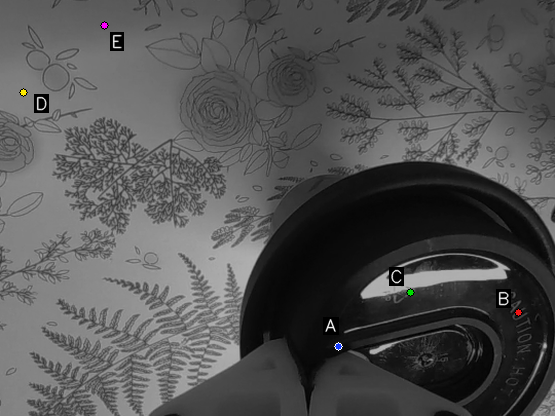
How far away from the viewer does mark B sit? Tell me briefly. Its depth is about 9.1 cm.
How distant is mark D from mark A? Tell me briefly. Close to 19.8 cm.
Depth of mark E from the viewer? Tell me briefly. The camera is 19.7 cm from mark E.
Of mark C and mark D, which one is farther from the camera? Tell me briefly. Looks like mark D.
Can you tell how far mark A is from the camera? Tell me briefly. Around 8.2 cm.
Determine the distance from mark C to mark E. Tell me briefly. Best guess: 18.9 cm.
